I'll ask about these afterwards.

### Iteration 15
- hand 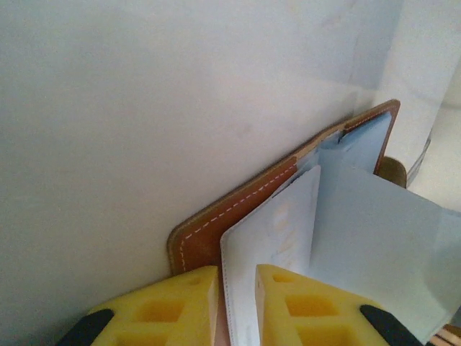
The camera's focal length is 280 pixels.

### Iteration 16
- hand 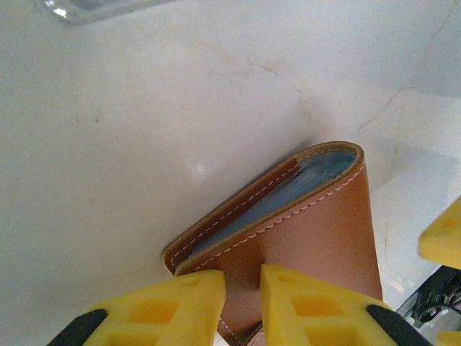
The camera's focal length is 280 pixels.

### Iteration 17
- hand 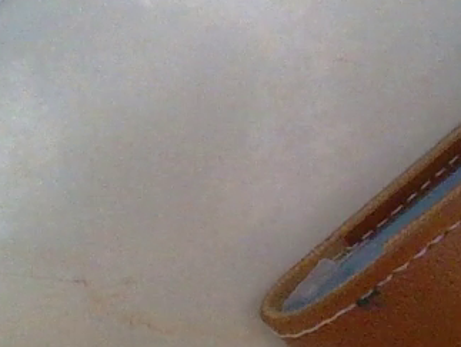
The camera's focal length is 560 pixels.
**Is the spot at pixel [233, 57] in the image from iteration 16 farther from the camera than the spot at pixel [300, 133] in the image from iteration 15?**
nope

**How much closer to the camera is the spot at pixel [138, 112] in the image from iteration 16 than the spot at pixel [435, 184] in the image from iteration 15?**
52.6 centimeters

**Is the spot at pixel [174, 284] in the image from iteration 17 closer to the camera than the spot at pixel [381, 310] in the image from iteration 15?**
nope

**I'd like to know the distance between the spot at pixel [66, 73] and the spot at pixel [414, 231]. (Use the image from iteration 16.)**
25.4 centimeters

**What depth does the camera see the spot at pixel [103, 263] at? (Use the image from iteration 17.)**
8.4 centimeters

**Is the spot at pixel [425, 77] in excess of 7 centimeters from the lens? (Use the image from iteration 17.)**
yep

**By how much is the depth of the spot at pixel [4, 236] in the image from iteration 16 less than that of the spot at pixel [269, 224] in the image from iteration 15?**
4.0 centimeters

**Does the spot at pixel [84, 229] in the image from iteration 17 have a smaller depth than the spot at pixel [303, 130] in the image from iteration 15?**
yep

